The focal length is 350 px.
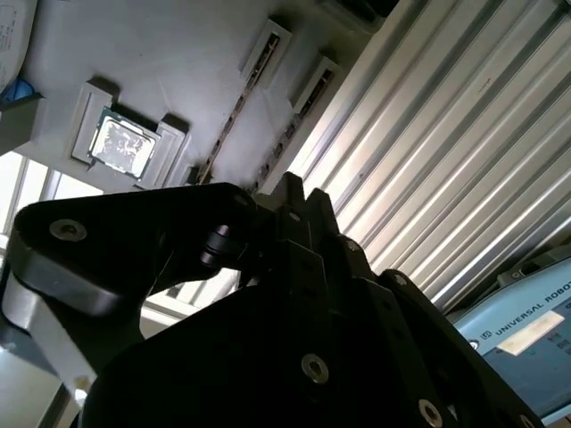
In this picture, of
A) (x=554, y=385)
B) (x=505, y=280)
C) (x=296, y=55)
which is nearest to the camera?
(x=296, y=55)

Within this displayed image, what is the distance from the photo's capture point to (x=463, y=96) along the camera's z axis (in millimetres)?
240

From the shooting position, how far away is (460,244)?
1.002ft

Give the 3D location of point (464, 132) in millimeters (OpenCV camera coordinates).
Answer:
(130, -59, 253)

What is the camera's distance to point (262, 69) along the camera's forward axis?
20.3cm

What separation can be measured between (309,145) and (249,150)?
0.043m

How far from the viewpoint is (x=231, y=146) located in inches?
9.50

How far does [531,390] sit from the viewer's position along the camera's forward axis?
0.368 meters

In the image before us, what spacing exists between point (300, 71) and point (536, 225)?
24.1cm

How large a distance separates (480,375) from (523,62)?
0.231m

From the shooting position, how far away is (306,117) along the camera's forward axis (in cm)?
23.6

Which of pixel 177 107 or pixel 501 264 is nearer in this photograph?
pixel 177 107

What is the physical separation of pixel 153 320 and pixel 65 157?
171 mm

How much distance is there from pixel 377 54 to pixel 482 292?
0.810ft

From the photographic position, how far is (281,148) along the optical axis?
24.4 cm

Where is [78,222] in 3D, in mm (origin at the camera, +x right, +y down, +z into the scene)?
(-45, 2, 76)

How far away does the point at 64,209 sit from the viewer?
0.077 m

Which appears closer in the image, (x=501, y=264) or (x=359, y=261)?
(x=359, y=261)

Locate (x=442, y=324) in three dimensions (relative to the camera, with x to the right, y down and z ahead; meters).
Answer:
(0.045, 0.032, 0.100)

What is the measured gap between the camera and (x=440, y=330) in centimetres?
9.7

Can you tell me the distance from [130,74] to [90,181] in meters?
0.083

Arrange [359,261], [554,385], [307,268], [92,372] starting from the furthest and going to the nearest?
1. [554,385]
2. [359,261]
3. [307,268]
4. [92,372]
